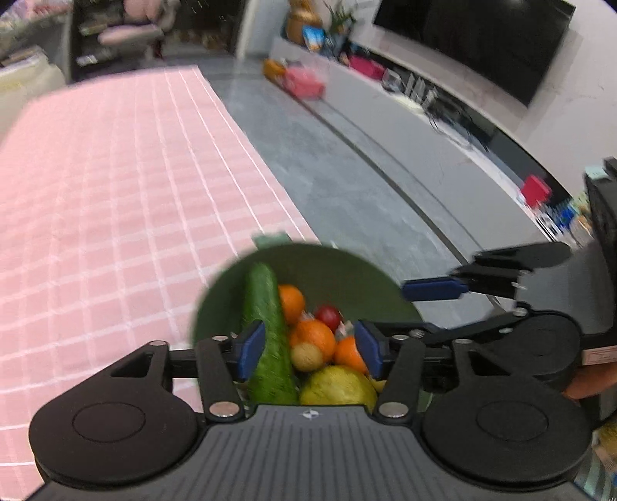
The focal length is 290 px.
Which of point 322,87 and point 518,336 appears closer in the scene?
point 518,336

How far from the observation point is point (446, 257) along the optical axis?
1.112m

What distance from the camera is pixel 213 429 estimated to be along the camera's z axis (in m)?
0.052

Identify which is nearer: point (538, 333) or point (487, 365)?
point (487, 365)

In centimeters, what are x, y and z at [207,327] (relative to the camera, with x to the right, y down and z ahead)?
(-8.0, 5.3, 20.5)

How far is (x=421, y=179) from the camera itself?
1448 millimetres

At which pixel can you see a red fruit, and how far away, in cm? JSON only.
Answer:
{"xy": [327, 315], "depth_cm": 28.5}

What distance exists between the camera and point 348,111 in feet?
5.671

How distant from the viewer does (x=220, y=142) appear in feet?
1.576

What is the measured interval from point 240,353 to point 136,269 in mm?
251

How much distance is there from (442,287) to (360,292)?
3.96 inches

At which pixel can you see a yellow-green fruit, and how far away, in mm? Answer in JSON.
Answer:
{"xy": [337, 387], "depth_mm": 205}

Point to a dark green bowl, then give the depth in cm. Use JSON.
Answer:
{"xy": [347, 269], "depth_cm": 28.0}

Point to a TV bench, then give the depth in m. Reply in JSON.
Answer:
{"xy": [392, 122], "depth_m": 1.479}

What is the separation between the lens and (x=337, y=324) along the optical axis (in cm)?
28.9

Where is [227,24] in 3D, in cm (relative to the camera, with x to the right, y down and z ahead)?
(-100.2, -276.5, 246.9)

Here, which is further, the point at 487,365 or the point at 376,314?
the point at 376,314

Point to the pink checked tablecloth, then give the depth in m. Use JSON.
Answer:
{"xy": [115, 192], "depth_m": 0.339}

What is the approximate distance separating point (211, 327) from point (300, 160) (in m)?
1.167

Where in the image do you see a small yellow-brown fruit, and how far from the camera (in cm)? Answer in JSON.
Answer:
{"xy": [306, 356], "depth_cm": 22.1}

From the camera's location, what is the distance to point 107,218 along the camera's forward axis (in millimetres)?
308

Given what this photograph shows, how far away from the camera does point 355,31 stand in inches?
66.54

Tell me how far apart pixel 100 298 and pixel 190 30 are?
3.949 meters
